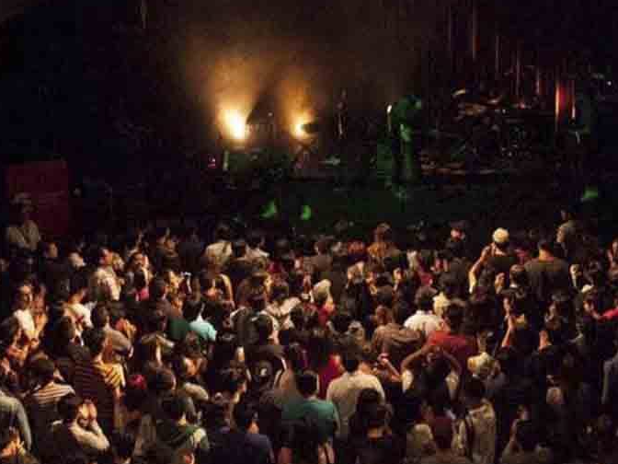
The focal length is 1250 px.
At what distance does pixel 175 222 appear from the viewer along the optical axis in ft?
50.0

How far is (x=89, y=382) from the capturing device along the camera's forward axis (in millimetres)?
8440

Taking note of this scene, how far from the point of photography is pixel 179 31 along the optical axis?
18.6 m

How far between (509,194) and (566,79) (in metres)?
2.86

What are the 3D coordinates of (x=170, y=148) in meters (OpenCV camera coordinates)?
(-2.05, -1.24, 18.61)

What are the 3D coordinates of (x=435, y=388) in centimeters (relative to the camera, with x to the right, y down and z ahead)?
(79, 98, 773)

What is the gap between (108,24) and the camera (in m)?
17.8

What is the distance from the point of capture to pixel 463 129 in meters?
17.6

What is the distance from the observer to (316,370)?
28.6 feet

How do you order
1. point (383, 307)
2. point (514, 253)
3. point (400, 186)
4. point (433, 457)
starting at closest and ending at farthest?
point (433, 457) → point (383, 307) → point (514, 253) → point (400, 186)

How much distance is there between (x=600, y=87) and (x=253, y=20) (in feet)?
17.1

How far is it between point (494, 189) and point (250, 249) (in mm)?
5022

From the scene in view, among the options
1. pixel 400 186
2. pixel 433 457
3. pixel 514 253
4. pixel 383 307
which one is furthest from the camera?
pixel 400 186

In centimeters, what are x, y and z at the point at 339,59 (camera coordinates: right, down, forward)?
(46, -259, 1866)

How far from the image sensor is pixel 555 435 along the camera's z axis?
739cm

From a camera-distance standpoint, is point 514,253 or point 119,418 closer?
point 119,418

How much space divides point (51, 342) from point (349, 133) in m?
10.0

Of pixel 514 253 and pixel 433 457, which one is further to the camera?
pixel 514 253

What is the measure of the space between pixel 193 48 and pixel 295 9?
1.63 m

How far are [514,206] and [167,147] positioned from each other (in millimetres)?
5606

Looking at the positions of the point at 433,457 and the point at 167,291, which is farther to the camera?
the point at 167,291

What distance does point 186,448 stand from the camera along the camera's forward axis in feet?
23.7

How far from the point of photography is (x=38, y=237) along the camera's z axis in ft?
42.6
